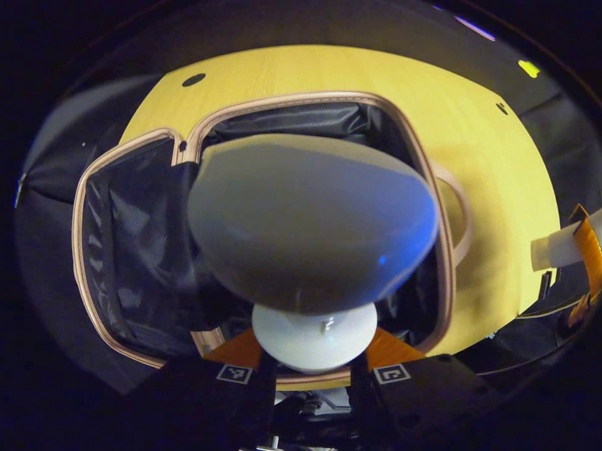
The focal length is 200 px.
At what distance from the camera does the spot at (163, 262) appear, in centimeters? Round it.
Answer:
18 cm
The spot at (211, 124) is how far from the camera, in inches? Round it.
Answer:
7 in
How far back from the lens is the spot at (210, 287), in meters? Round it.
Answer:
0.18 m
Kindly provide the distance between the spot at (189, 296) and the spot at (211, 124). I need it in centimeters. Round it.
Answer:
22 cm
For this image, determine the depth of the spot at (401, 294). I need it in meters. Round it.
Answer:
0.20 m
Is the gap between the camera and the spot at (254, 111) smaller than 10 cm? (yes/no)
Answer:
no
